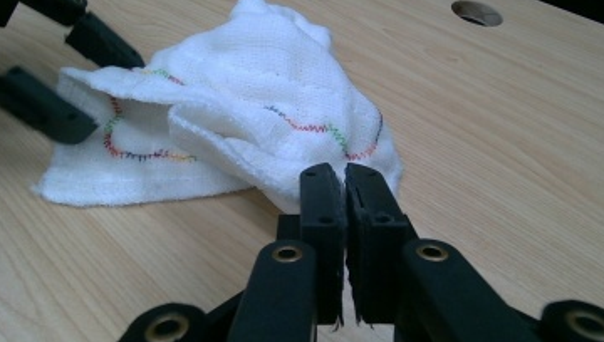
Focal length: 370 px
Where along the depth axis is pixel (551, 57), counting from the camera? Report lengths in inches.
12.0

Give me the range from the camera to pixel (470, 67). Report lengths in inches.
11.1

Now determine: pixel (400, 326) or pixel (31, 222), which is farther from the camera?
pixel (31, 222)

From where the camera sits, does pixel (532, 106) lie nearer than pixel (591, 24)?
yes

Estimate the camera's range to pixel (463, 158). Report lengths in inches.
8.6

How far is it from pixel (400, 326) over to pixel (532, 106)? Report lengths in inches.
9.8

